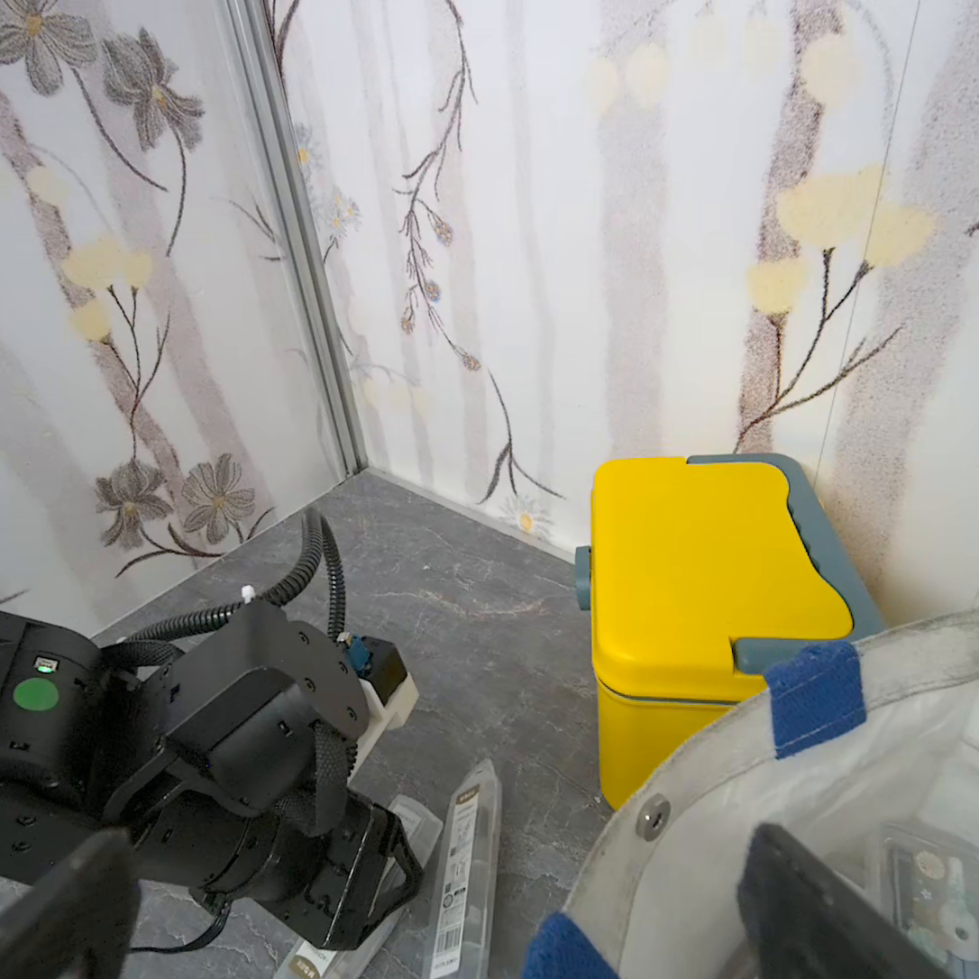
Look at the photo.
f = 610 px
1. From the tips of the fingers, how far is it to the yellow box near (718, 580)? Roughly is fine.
350 mm
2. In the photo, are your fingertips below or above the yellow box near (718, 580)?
Below
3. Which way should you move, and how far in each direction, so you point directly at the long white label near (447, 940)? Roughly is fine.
Right: 11 mm / down: 294 mm
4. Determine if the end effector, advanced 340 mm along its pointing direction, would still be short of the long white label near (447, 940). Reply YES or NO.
NO
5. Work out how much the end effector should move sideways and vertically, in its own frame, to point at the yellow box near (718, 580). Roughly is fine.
Right: 184 mm / down: 116 mm
